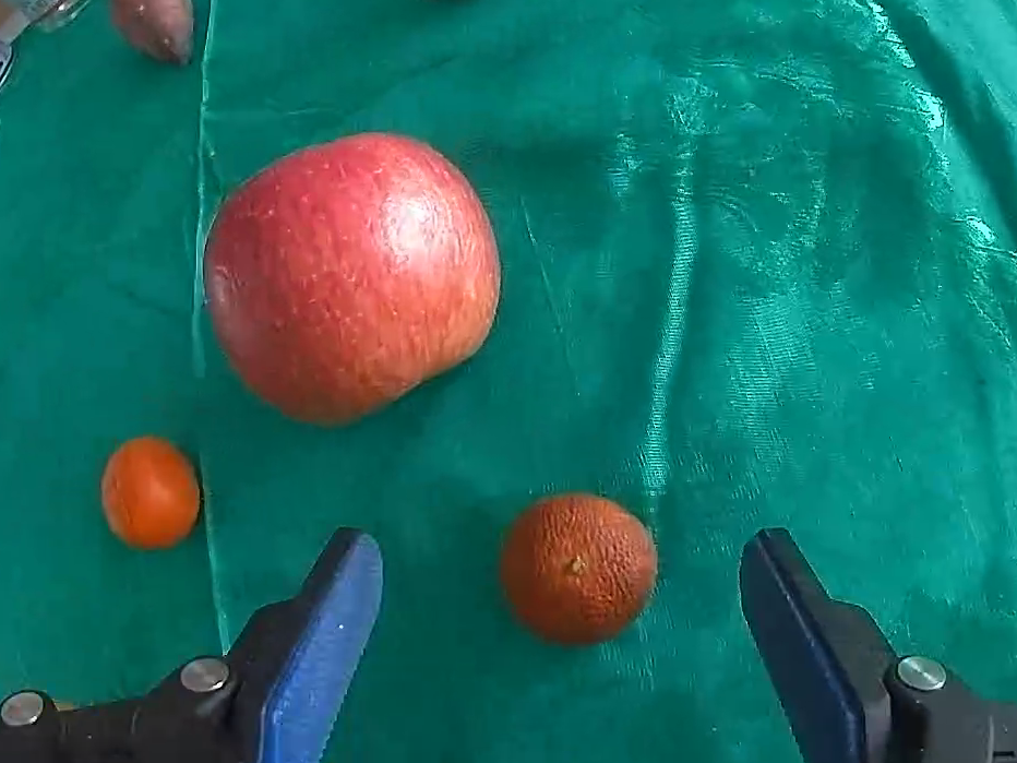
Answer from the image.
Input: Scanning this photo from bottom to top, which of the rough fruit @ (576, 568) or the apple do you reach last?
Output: the apple
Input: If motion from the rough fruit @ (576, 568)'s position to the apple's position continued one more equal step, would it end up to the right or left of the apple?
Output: left
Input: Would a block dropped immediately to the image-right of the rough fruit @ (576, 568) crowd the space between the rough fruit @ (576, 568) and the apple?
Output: no
